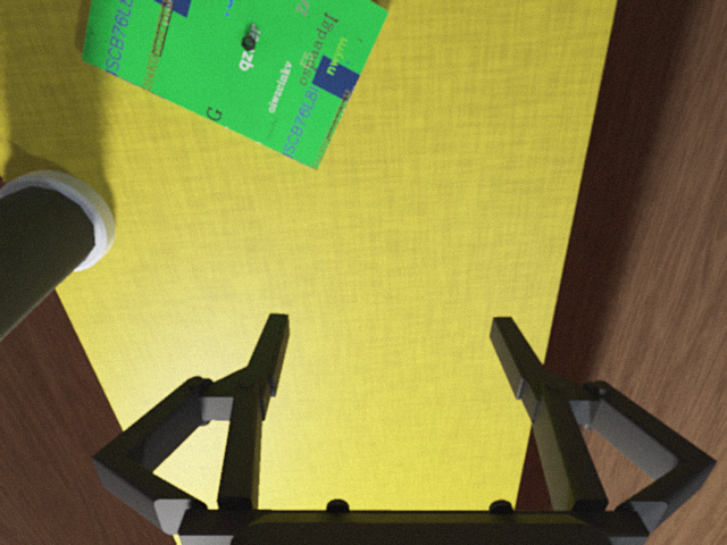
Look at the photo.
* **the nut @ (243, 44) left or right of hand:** Left
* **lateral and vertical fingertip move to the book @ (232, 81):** Left: 10.9 centimeters; up: 6.7 centimeters
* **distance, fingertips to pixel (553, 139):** 29.2 centimeters
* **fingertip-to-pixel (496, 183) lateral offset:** Right: 11.3 centimeters
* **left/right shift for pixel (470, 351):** Right: 11.4 centimeters
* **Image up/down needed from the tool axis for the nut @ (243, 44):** Up
